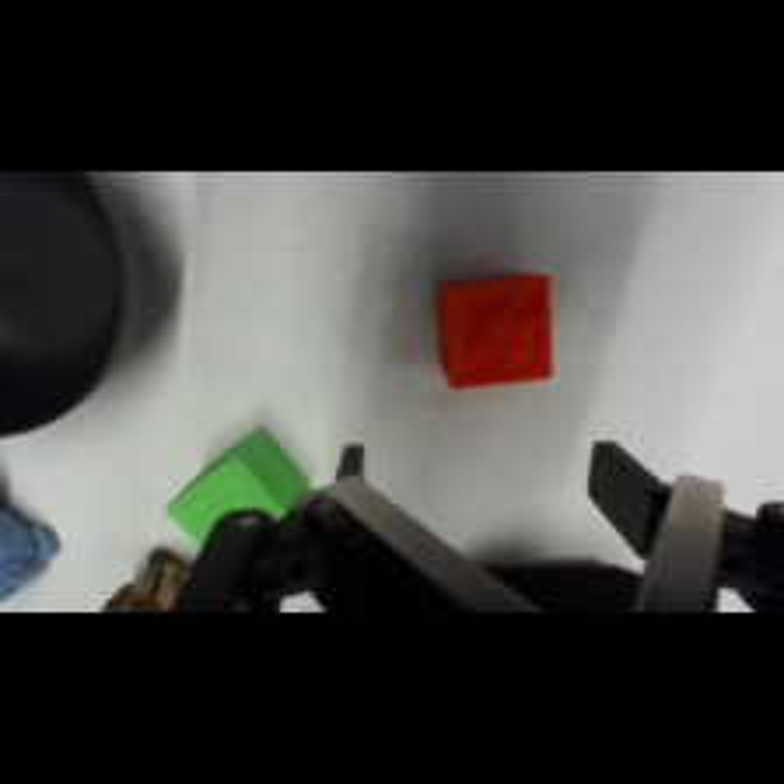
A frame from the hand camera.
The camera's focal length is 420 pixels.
From the camera's view, which of left or right makes the statement 'the red cube located at 498,330 lies to the ___ of the green cube located at 257,474' untrue?

left

If the photo is rotated 180 degrees, on which side of the red cube located at 498,330 does the green cube located at 257,474 appear, right or left?

right

Suppose the image is rotated 180 degrees. Which of the green cube located at 257,474 or the red cube located at 498,330 would end up nearer the bottom edge?

the red cube

In a Cartesian frame with y pointing up over the image, would subtracting the y of the red cube located at 498,330 from the y of the green cube located at 257,474 give a positive or negative number?

negative

